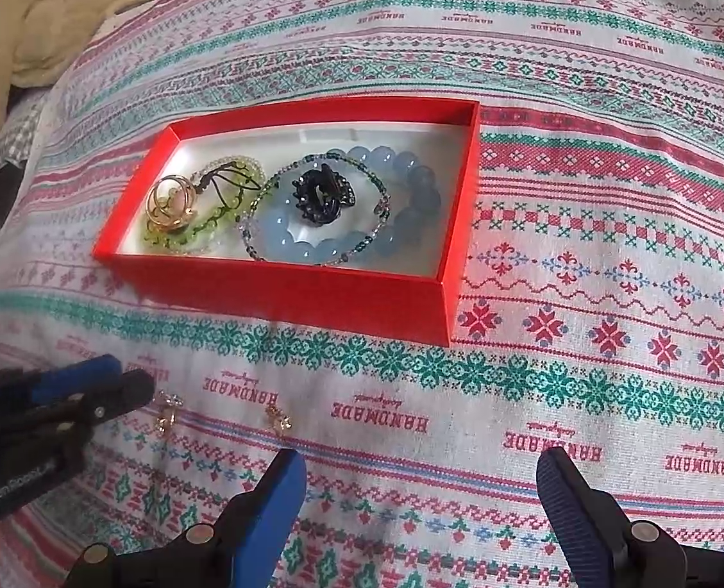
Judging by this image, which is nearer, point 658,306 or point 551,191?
point 658,306

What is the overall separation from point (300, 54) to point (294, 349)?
0.780 feet

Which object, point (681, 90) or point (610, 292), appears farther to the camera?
point (681, 90)

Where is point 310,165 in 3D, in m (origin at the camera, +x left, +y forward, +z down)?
(0.026, 0.185, -0.063)

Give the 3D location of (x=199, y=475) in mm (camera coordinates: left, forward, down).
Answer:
(87, 175, 88)

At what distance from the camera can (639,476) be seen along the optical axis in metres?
0.123

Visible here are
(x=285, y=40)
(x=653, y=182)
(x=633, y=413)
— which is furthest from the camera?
(x=285, y=40)

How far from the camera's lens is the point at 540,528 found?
12.9 cm

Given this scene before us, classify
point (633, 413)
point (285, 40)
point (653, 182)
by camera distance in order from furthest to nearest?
point (285, 40), point (653, 182), point (633, 413)

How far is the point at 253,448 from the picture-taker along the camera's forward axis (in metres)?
0.175

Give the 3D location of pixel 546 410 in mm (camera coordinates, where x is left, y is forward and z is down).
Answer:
(-77, 148, 48)

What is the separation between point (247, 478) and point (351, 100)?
0.619ft

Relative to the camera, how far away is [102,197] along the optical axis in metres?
0.284

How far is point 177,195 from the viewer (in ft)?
0.674

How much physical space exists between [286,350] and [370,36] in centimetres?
26.8

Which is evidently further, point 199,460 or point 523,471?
point 199,460

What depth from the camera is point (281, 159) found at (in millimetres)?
197

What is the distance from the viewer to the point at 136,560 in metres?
0.063

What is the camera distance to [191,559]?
0.208 ft

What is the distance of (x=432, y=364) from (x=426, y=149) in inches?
3.86

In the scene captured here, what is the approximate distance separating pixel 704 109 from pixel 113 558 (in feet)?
1.296

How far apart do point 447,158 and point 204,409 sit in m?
0.170

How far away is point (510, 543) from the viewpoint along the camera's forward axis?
0.129 metres
